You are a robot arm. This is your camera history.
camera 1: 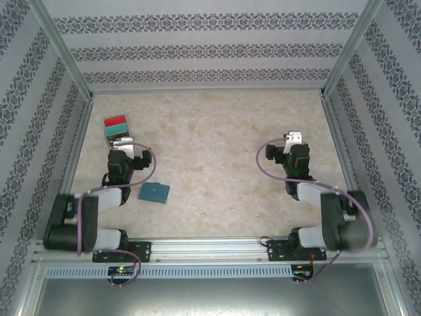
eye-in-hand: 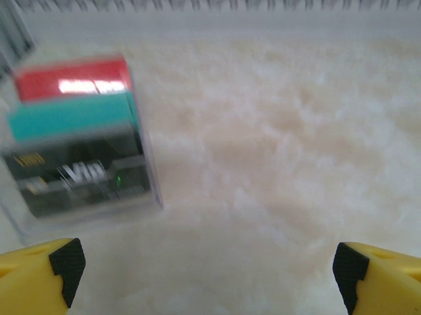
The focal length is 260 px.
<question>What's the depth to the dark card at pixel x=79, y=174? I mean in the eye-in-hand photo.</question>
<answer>about 18.8 centimetres</answer>
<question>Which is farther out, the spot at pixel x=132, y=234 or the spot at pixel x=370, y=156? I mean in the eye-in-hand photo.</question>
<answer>the spot at pixel x=370, y=156</answer>
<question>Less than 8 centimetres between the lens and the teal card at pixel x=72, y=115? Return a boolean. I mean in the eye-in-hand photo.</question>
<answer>false</answer>
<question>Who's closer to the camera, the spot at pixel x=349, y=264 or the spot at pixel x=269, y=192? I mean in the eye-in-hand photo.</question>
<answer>the spot at pixel x=349, y=264</answer>
